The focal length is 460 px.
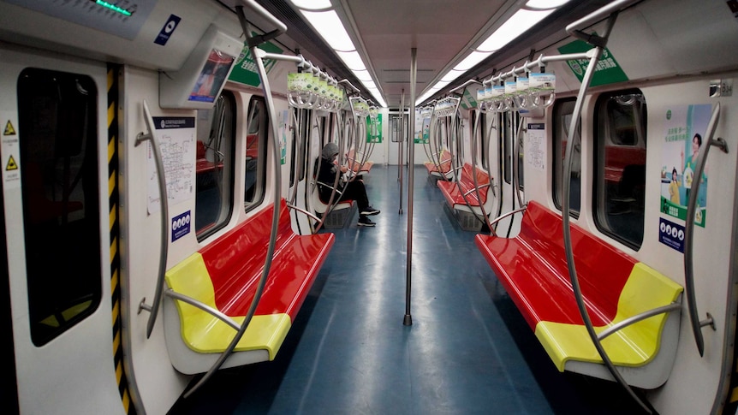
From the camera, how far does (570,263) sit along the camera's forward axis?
204 cm

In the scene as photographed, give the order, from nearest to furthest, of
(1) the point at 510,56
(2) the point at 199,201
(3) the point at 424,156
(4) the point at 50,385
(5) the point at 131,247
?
(4) the point at 50,385, (5) the point at 131,247, (1) the point at 510,56, (2) the point at 199,201, (3) the point at 424,156

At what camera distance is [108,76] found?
6.40 ft

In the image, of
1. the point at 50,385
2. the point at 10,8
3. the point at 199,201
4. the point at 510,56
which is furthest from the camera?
the point at 199,201

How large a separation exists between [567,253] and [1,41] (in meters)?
2.25

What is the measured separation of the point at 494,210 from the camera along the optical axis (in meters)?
6.66

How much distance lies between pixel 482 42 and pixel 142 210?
274cm

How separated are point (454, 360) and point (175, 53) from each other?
262 cm

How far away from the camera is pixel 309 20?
2855 mm

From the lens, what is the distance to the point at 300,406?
2.72 meters

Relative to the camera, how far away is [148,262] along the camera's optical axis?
7.50 feet

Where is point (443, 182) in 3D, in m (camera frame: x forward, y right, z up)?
(9.41, 1.52, 0.51)

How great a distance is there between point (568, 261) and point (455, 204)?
4945 millimetres

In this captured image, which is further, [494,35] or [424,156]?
[424,156]

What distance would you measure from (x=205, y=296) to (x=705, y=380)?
273cm

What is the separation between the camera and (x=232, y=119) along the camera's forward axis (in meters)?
3.81

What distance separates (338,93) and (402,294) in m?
2.14

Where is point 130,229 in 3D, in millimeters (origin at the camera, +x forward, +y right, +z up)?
(2115, -1103, -103)

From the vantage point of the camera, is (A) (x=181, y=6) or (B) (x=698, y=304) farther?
(B) (x=698, y=304)

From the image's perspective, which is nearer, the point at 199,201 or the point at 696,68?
the point at 696,68

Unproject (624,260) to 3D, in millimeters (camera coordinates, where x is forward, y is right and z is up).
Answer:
(2932, 1638, -340)

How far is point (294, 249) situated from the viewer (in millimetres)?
4445

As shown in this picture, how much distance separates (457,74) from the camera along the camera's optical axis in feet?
19.9
